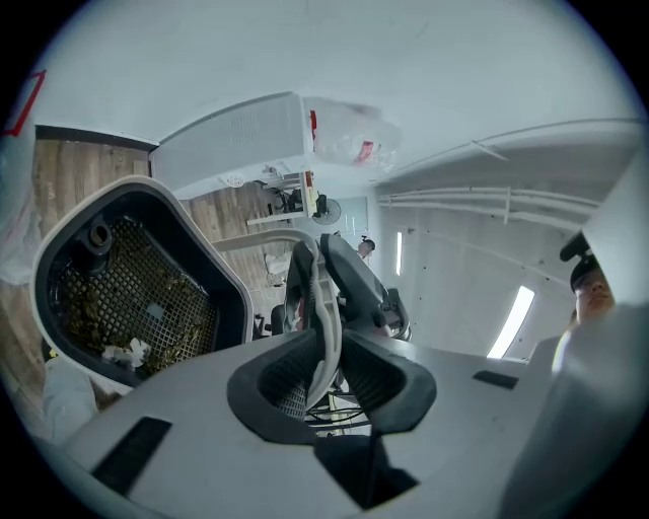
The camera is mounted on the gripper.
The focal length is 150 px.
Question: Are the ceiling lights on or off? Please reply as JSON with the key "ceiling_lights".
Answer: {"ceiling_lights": "on"}

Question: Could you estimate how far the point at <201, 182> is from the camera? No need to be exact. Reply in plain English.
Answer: 52 centimetres, roughly.

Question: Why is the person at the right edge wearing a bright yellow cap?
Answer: The cap is black, not yellow.

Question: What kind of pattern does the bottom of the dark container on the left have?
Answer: It has a grid-like mesh pattern.

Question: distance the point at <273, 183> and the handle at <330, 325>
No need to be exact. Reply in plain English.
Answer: They're about 249 centimetres apart.

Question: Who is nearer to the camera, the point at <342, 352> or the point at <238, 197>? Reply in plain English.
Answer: The point at <342, 352> sits closer.

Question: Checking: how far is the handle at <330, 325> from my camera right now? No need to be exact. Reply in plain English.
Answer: Depth: 10 centimetres.

